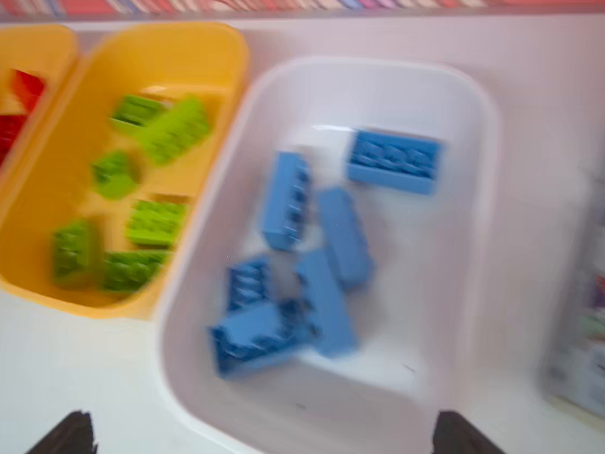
* **closer: the spot at pixel (553, 173) or the white tub @ (321, 442):** The white tub @ (321, 442).
* **the spot at pixel (376, 257) distance from lens:** 10.8 inches.
* **the spot at pixel (517, 327) z distance from camera:** 9.8 inches.
* **lens-to-spot at pixel (215, 271) distance:** 10.6 inches.
* **the spot at pixel (96, 143) farther than the spot at pixel (429, 226) by:** 2.5 inches.
* **distance the spot at pixel (429, 226) to the white tub @ (321, 442):** 6.1 inches.
* **line length the spot at pixel (376, 257) to the spot at pixel (517, 327):** 3.6 inches.
* **Distance (the spot at pixel (96, 143), the spot at pixel (215, 271)):** 7.5 inches.
